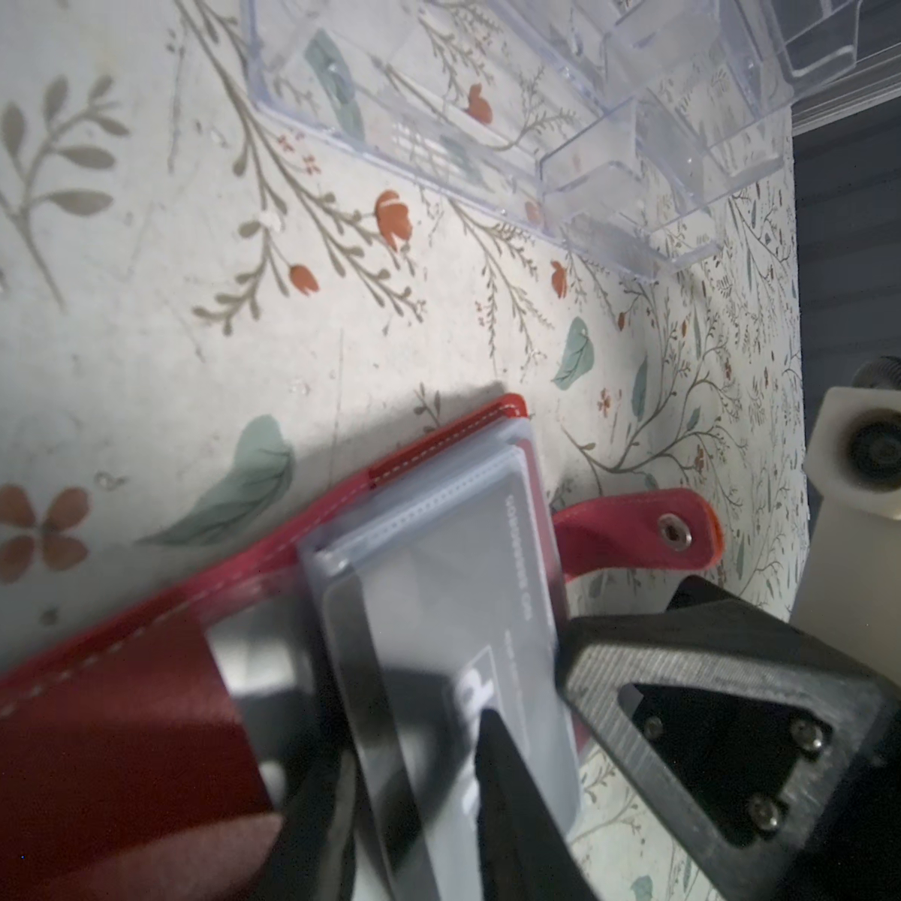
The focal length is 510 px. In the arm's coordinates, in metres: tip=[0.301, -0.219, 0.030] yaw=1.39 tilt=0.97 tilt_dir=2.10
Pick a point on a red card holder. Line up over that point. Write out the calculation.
Red card holder: at (138, 745)
Where the gripper would land: (416, 736)
Error right in the picture ≈ -0.047 m
Error up in the picture ≈ 0.012 m
Picture right, in the arm's axes = (cos(yaw), sin(yaw)) = (cos(1.39), sin(1.39)) = (0.180, 0.984)
Picture up, in the arm's axes = (-sin(yaw), cos(yaw)) = (-0.984, 0.180)
Move = error right × picture right + error up × picture up = -0.047 × (0.180, 0.984) + 0.012 × (-0.984, 0.180) = (-0.020, -0.044) m
Target = tip + move = (0.301, -0.219) + (-0.020, -0.044) = (0.281, -0.263) m
Distance to move = √((-0.020)² + (-0.044)²) = 0.048 m
Lined up already (within 0.02 m)? 0.048 ≥ 0.02, so no
